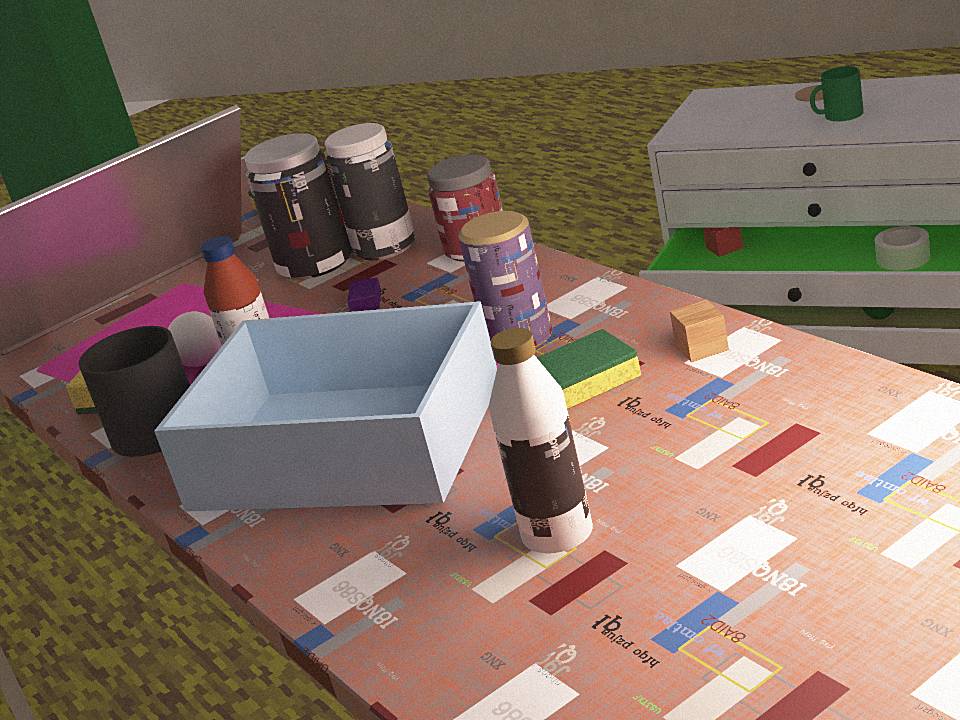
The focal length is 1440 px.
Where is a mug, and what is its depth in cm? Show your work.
Pixel: (134, 387)
Endpoints: (96, 409), (185, 373)
Apparent size = √((185 − 96)² + (409 − 373)²) = 96 px
Real size ≈ 8.7 cm
Depth = focal length × real size / apparent size = 1440 × 8.7 / 96 = 130.5 cm
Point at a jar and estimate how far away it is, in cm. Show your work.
Pixel: (297, 206)
Endpoints: (276, 137), (319, 275)
Apparent size = √((319 − 276)² + (275 − 137)²) = 145 px
Real size ≈ 16.1 cm
Depth = focal length × real size / apparent size = 1440 × 16.1 / 145 = 159.9 cm
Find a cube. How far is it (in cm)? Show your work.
Pixel: (699, 330)
Endpoints: (691, 305), (708, 356)
Apparent size = √((708 − 691)² + (356 − 305)²) = 54 px
Real size ≈ 4.7 cm
Depth = focal length × real size / apparent size = 1440 × 4.7 / 54 = 125.3 cm
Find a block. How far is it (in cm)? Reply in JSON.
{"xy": [364, 295], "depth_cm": 150.3}
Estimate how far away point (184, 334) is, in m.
1.444
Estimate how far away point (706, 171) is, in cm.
302.5
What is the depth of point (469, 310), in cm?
127.7
